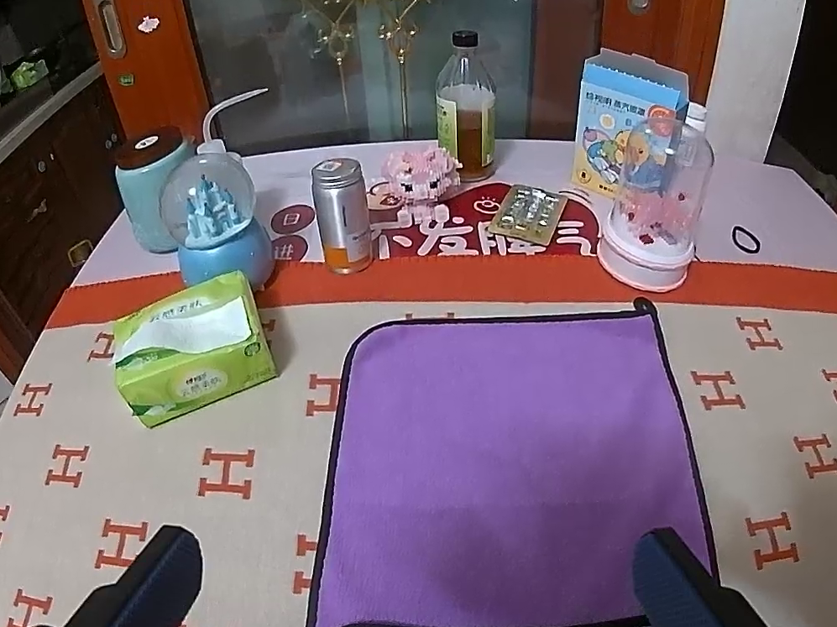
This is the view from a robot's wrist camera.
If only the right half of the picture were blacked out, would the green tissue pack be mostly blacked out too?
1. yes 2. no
2
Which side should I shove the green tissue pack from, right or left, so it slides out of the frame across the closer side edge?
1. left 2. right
2
